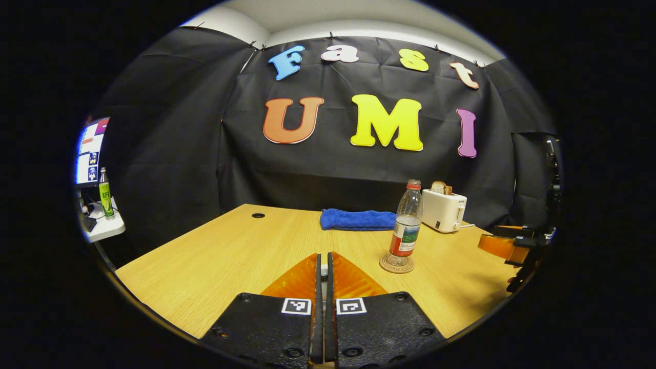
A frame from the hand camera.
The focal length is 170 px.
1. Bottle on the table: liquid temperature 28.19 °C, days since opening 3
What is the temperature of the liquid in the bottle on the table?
28.19 °C
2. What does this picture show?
A gripper points toward a wooden table holding a bottle, a folded blue towel and a white toaster, with colorful letters on a black curtain behind it.
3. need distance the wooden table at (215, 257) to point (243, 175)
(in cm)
The distance is about 59.7 centimeters.
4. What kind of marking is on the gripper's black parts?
Each one has a square black-and-white marker on it.
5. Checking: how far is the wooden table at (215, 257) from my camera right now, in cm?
Close to 25.3 centimeters.
